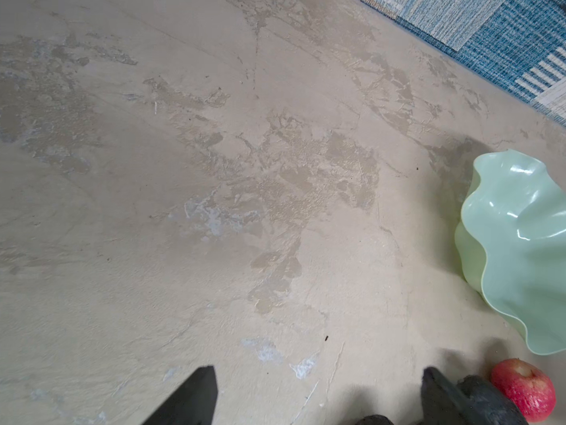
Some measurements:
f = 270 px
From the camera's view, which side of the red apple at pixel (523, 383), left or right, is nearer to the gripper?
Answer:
left
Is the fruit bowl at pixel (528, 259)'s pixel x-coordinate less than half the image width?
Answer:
no
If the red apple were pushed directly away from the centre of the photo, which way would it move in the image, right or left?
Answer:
right
